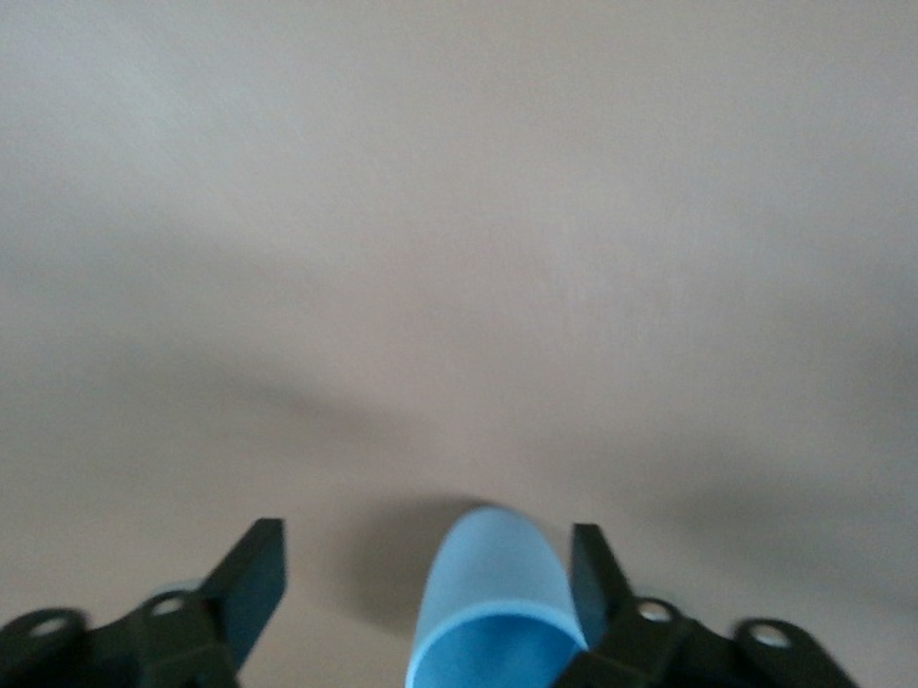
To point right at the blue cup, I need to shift 2.7 cm right and 7.6 cm down.
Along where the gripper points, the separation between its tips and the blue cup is 9.0 cm.
